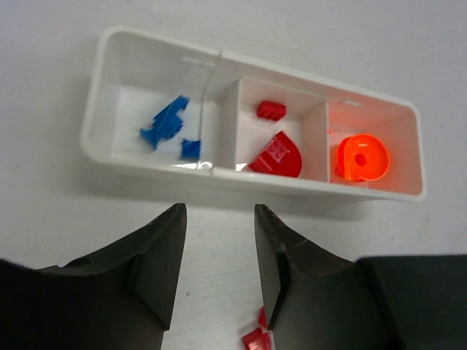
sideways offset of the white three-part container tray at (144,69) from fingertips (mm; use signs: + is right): -67
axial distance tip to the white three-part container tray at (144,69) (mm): 133
